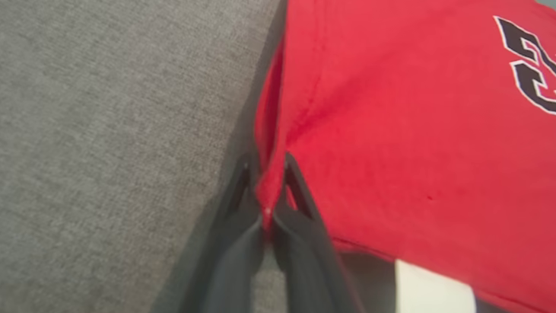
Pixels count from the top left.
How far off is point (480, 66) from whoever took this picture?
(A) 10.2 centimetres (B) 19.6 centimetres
B
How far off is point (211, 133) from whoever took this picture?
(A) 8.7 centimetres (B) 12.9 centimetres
B
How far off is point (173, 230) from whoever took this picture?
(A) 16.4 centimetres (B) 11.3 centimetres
B
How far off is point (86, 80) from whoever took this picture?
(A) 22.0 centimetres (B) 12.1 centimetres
B
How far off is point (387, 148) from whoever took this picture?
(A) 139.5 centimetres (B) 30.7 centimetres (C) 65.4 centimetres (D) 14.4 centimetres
D
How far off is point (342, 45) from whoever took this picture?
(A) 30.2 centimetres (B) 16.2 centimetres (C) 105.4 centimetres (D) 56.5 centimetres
B
